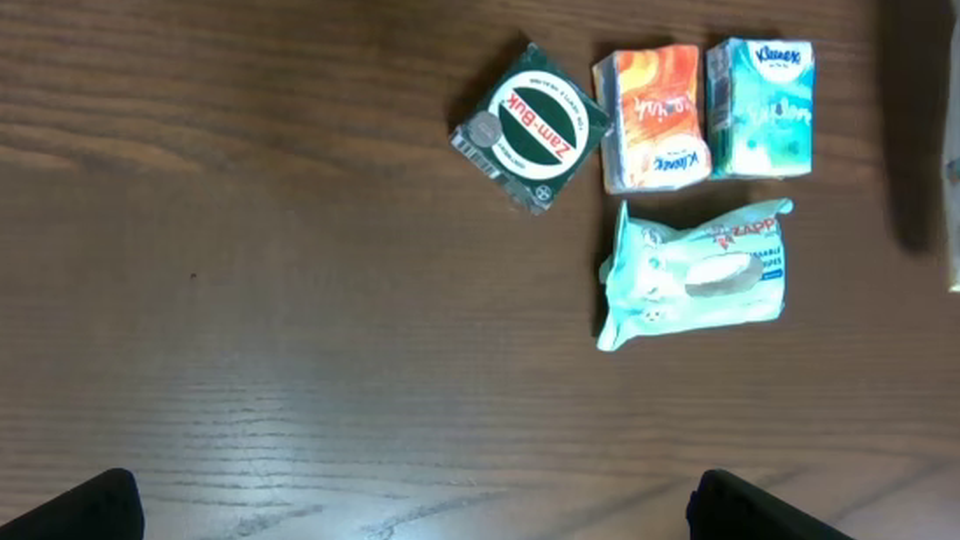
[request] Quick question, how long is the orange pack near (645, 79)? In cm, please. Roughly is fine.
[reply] 7 cm.
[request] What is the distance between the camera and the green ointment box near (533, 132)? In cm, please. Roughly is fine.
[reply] 30 cm.
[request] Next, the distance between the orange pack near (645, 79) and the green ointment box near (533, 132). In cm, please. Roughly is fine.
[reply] 7 cm.
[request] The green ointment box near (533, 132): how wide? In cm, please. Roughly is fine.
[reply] 6 cm.
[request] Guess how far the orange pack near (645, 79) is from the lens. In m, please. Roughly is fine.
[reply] 0.30 m.
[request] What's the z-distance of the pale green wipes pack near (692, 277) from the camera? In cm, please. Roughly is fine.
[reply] 30 cm.
